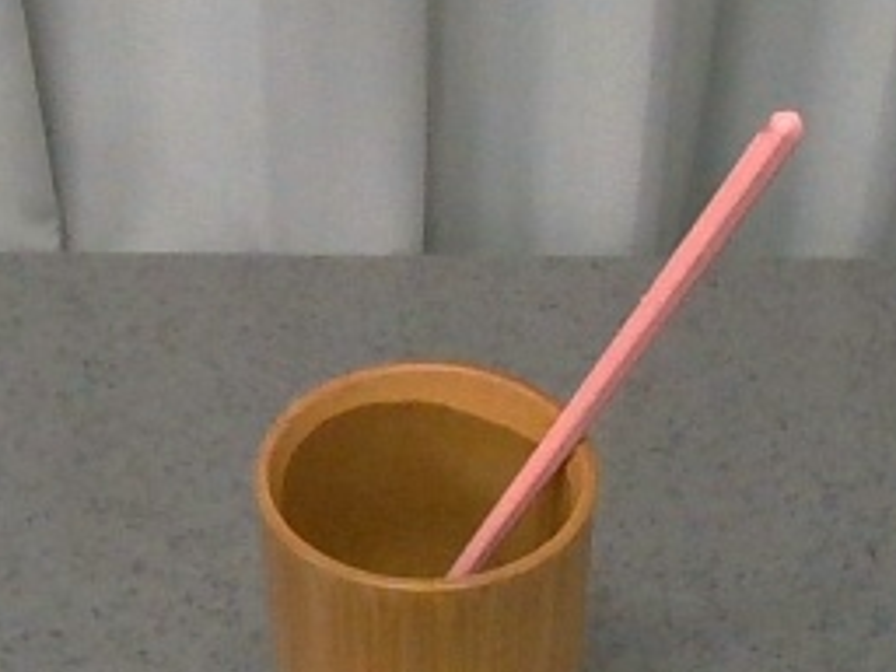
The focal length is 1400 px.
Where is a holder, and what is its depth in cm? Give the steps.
Location: (432, 645)
Edge pixels: (278, 649), (582, 649)
Apparent size = 582 - 278 = 304 px
Physical size ≈ 7.4 cm
Distance = focal length × physical size / apparent size = 1400 × 7.4 / 304 = 34.1 cm
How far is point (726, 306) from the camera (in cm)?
61.7
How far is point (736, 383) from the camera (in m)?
0.57
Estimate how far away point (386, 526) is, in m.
0.38
